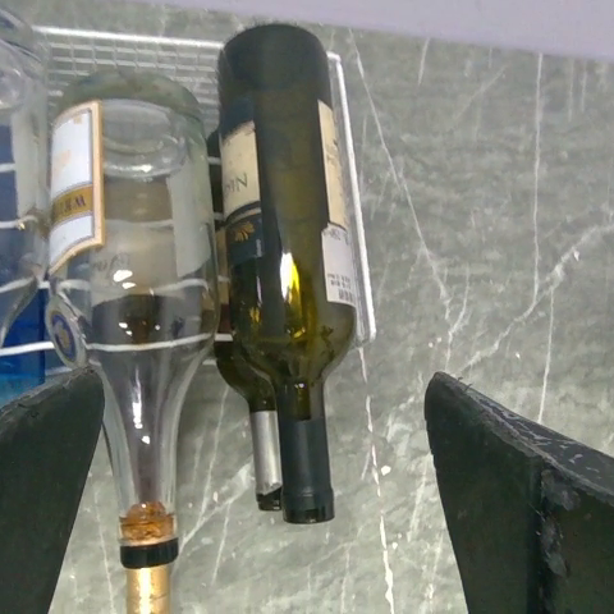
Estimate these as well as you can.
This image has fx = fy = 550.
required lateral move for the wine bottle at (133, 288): left
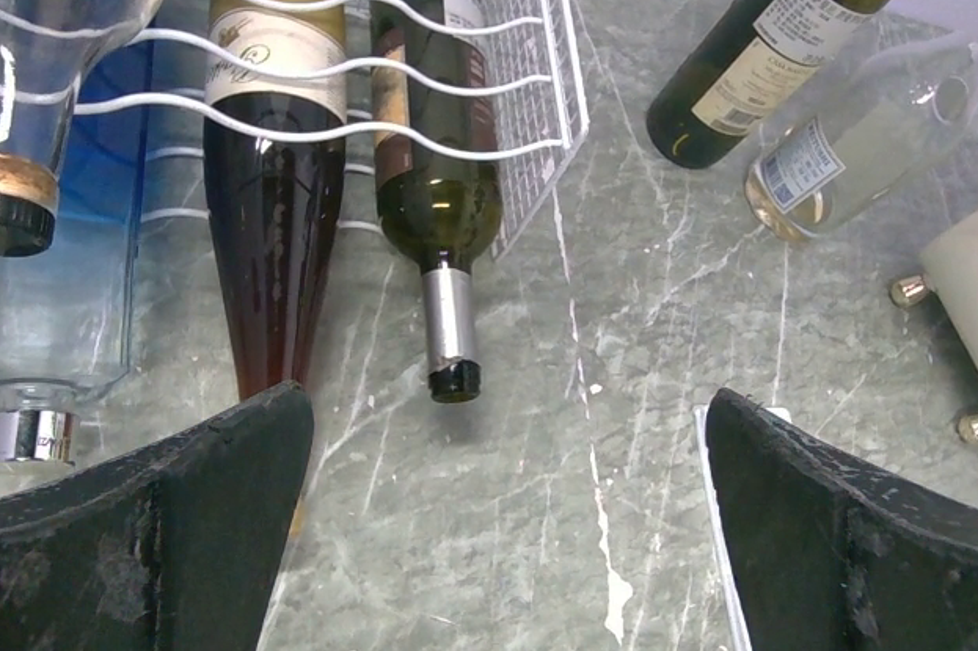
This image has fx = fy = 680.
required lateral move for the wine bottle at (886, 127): right
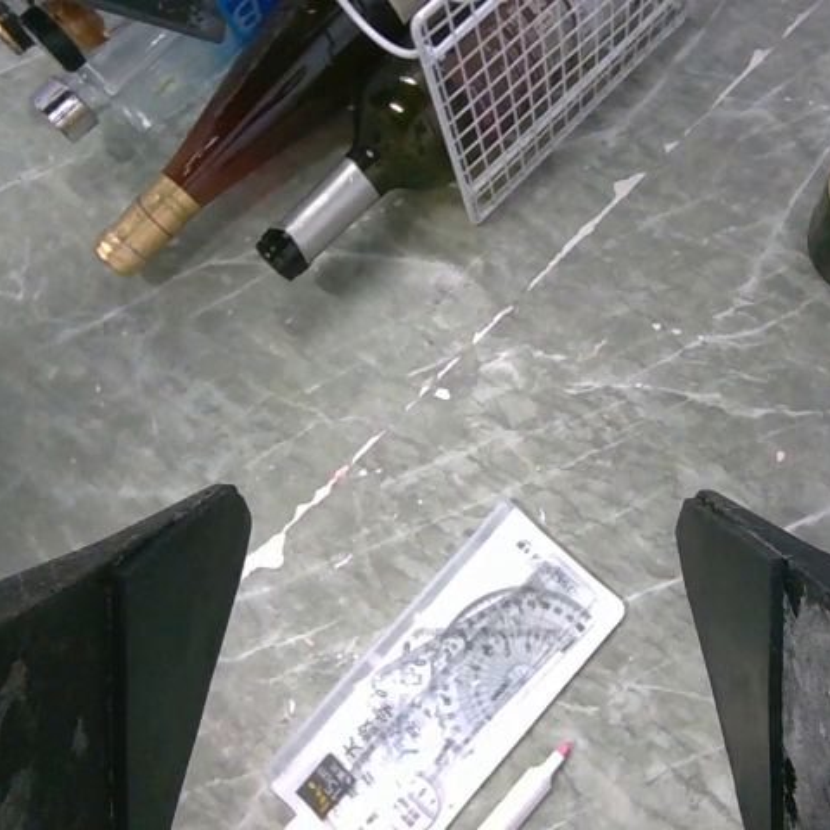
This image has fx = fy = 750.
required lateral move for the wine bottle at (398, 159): left
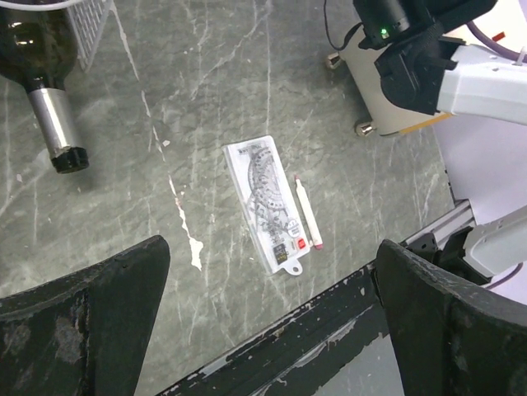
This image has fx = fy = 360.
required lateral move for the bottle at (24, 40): left
